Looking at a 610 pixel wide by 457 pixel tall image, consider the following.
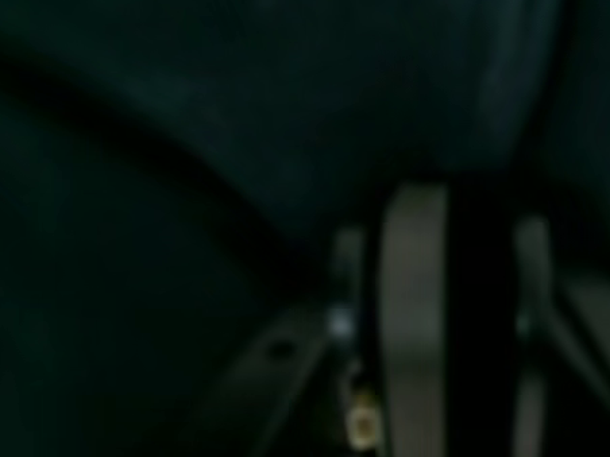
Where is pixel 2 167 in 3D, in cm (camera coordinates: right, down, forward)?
(-5.1, -1.0, 14.5)

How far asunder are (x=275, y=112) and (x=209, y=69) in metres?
0.014

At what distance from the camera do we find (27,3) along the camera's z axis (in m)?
0.144

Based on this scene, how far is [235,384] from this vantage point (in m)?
0.082

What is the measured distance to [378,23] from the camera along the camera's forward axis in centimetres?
12.3

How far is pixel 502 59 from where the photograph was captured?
0.385 ft

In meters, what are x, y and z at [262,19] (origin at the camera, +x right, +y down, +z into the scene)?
(-0.006, -0.035, 0.130)

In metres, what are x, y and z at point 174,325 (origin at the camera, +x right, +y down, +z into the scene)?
(-0.021, 0.017, 0.134)

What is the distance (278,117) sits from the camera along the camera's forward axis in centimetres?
12.9

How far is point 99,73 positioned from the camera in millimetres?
140

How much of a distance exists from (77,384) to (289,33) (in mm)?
71

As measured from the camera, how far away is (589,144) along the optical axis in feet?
0.366

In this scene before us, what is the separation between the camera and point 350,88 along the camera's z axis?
4.94 inches

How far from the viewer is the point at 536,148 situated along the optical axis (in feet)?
0.381
